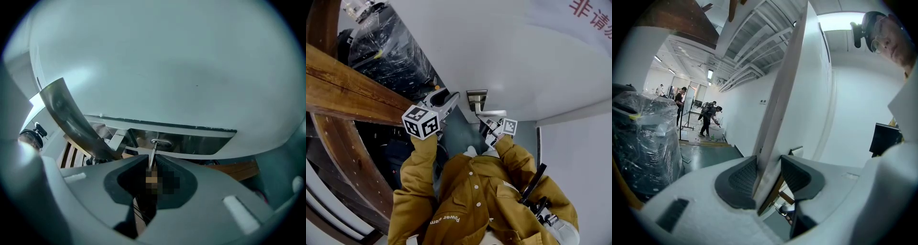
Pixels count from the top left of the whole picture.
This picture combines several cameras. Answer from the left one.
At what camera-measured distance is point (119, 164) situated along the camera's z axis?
0.218 feet

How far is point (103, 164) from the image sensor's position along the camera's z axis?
0.060 m

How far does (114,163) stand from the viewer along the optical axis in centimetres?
6.6
